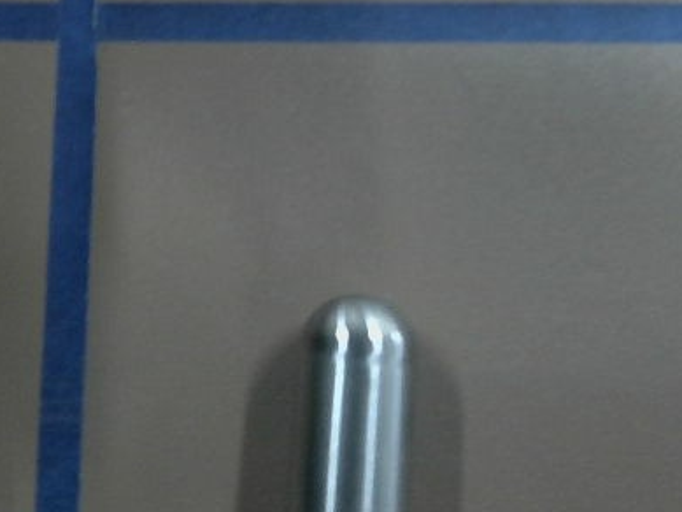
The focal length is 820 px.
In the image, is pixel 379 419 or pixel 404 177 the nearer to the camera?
pixel 379 419

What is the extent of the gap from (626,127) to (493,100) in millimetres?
31

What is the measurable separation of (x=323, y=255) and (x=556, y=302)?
53mm

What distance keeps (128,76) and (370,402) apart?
0.09 meters

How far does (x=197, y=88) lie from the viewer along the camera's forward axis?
0.19 meters

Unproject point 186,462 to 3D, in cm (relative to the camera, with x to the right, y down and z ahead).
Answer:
(-3.4, 4.5, 18.1)

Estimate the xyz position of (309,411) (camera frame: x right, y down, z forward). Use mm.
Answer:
(-7, 33, 175)

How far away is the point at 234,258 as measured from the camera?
0.606 ft

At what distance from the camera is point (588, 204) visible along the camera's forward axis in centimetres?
18.8

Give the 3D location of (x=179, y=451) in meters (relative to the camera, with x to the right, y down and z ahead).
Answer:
(-0.036, 0.043, 0.181)

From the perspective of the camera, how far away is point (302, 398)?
18.0 cm

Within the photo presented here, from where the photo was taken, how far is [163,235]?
7.27 inches

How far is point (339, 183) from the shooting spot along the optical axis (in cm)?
18.7

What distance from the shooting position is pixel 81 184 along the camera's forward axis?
18.5 cm

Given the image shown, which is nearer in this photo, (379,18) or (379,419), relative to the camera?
(379,419)

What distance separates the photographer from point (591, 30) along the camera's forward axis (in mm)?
191

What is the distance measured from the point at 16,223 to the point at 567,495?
137 millimetres

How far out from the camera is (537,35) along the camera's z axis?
190 millimetres

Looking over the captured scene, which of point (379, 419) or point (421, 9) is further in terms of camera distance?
point (421, 9)

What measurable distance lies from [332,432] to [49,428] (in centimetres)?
6.4

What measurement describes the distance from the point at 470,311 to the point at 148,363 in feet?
0.24
